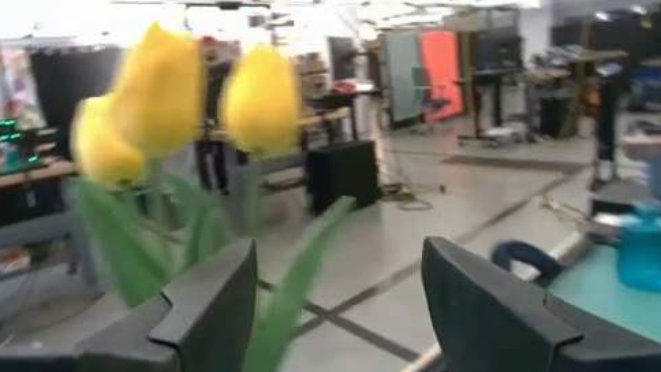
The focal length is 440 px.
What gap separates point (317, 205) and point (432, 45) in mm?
2927

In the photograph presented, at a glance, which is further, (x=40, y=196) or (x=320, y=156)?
(x=320, y=156)

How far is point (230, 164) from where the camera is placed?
11.808 ft

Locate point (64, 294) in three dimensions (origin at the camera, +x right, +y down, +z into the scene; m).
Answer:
(-1.710, 0.699, 2.738)

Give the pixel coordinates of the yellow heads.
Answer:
(200, 97)

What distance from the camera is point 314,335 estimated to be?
2085 mm

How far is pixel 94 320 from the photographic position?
7.804 feet

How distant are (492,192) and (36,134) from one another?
366.8cm

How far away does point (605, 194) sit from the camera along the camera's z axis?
2.086 m

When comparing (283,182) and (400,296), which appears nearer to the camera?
(400,296)

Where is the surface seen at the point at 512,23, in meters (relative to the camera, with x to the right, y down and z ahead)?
(2.228, -1.987, 5.521)

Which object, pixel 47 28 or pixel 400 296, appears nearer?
pixel 400 296

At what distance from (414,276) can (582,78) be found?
3.959 metres

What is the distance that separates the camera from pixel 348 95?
4.442 metres

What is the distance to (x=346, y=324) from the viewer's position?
2.161 metres

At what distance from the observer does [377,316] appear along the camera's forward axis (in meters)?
2.211

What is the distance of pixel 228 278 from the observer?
0.078m

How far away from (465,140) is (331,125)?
8.916ft
